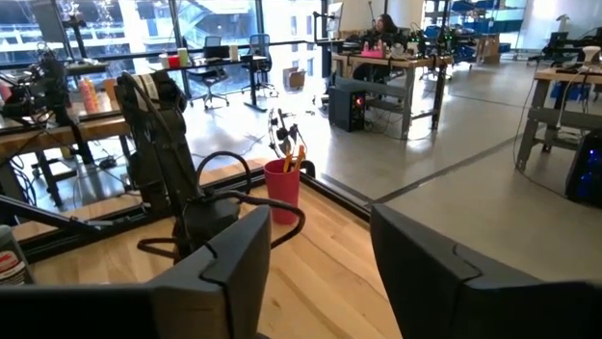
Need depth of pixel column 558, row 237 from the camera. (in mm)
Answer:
1896 mm.
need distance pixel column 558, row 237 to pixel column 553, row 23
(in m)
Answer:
4.739 m.
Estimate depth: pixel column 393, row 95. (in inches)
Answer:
133.0 in.
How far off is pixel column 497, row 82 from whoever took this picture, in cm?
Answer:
518.9 cm.
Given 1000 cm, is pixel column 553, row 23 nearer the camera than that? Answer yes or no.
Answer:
Yes.
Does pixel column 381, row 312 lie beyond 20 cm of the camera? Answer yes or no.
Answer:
Yes.
